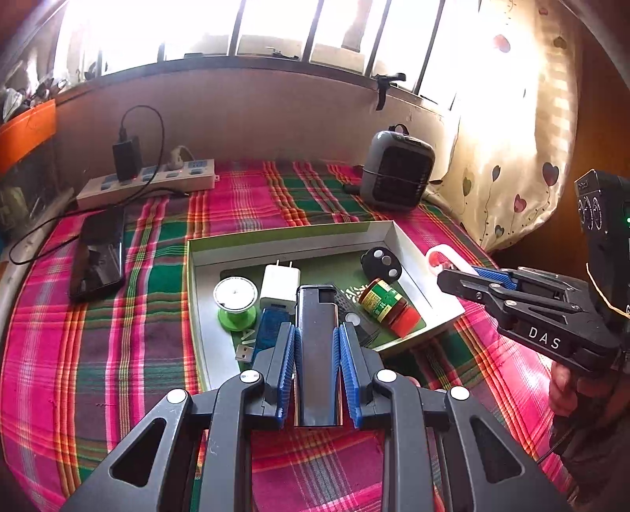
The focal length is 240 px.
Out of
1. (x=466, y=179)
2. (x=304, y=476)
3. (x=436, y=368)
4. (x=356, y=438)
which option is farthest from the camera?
(x=466, y=179)

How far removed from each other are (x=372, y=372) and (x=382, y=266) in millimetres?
184

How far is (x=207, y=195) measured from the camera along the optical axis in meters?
0.33

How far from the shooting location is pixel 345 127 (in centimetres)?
45.6

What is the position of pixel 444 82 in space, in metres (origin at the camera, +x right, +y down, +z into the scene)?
(0.338, -0.483, 0.426)

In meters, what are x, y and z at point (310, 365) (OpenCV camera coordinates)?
(-0.002, 0.046, 0.107)

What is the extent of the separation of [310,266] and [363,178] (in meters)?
0.20

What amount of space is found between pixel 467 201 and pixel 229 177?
579 millimetres

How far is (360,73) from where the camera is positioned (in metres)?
0.39

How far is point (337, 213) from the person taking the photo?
0.36 metres

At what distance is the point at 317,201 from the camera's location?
1.229 feet

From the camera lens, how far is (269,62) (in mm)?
321

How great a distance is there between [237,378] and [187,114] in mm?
461

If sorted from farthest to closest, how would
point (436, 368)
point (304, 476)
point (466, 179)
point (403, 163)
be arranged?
point (466, 179) > point (403, 163) > point (436, 368) > point (304, 476)

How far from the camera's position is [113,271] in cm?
18.7

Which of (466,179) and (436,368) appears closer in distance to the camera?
(436,368)

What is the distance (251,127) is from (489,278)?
1.489 ft

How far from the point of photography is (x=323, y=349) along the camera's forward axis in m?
0.11

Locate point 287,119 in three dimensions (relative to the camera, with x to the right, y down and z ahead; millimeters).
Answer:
(-53, -291, 412)

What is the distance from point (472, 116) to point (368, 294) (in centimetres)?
58.5

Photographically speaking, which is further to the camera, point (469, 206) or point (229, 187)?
point (469, 206)

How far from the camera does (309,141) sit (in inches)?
18.11

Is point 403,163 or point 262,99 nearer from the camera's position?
point 403,163
